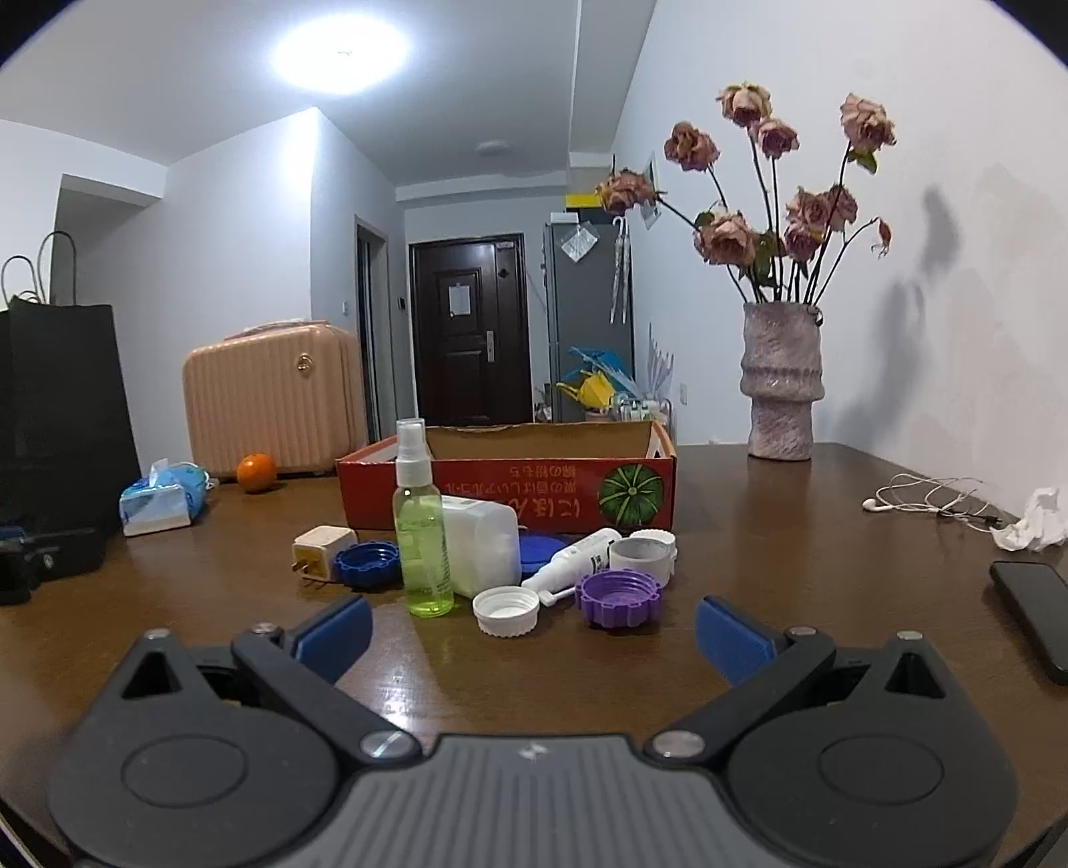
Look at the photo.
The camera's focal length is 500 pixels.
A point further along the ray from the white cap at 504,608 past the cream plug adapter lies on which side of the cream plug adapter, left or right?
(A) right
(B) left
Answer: (B)
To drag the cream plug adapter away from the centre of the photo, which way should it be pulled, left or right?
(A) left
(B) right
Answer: (A)
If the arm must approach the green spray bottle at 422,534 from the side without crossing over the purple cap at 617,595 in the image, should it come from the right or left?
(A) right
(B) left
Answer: (B)
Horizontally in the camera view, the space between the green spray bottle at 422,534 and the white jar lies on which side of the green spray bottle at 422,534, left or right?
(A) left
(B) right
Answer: (B)
